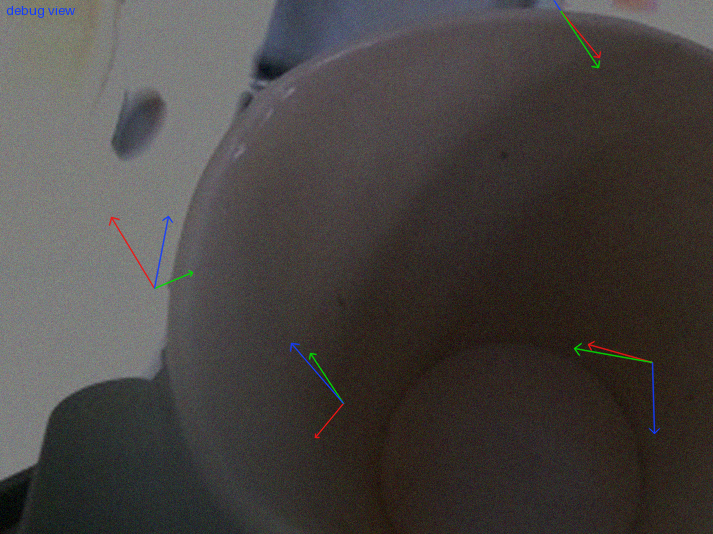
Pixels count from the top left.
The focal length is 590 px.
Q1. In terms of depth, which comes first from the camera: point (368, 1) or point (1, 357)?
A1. point (1, 357)

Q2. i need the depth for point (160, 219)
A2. about 40.5cm

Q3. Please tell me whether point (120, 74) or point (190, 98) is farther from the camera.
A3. point (190, 98)

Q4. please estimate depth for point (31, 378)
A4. about 35.7cm

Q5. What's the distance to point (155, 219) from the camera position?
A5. about 39.9cm

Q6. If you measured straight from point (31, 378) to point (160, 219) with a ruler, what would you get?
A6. about 11.8cm

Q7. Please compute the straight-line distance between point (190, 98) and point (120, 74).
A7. about 6.3cm

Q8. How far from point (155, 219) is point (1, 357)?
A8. about 11.6cm

